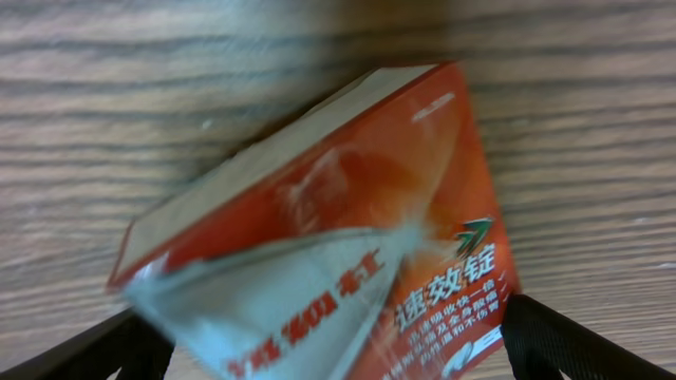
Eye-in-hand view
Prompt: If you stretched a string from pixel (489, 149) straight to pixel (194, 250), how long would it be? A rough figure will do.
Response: 83 mm.

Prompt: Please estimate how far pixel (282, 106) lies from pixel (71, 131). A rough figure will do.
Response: 61 mm.

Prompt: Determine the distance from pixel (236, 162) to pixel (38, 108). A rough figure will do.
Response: 56 mm.

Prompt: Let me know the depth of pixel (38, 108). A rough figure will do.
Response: 92 mm.

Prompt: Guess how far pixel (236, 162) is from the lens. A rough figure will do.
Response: 93 mm.

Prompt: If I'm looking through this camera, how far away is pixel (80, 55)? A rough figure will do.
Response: 86 mm.

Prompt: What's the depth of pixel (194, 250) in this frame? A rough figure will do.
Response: 67 mm.

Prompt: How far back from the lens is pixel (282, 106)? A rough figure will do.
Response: 93 mm.

